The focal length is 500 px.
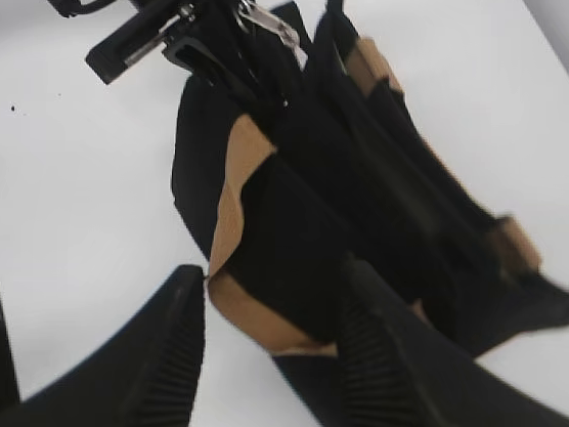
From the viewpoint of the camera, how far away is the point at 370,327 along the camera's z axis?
0.305ft

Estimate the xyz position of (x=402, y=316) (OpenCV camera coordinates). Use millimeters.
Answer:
(21, 19, 92)

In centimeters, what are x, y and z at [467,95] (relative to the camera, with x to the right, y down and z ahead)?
(17.2, -11.1, 47.5)

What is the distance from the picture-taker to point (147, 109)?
45.2 cm

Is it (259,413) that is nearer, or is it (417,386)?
(417,386)

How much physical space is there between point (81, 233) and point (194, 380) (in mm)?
345

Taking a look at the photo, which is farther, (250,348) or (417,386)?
(250,348)

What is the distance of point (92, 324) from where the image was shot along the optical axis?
1.324 feet

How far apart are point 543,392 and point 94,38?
19.50 inches

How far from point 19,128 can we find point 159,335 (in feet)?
1.39

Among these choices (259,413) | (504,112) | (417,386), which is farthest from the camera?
(504,112)

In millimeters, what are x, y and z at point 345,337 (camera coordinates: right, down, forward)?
(14, 27, 113)

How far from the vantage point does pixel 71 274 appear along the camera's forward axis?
0.41 m

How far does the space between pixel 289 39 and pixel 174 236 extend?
0.20 meters

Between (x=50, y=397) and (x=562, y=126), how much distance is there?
509mm

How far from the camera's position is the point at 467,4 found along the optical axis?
49.9 centimetres

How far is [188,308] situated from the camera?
3.95 inches

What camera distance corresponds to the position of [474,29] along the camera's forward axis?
1.618 ft

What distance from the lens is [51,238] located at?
0.42 m

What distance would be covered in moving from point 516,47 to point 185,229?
361 millimetres

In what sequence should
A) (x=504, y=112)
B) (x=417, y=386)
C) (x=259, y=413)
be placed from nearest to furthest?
(x=417, y=386) < (x=259, y=413) < (x=504, y=112)

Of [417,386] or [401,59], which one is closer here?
[417,386]

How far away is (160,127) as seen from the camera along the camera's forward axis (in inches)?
17.64
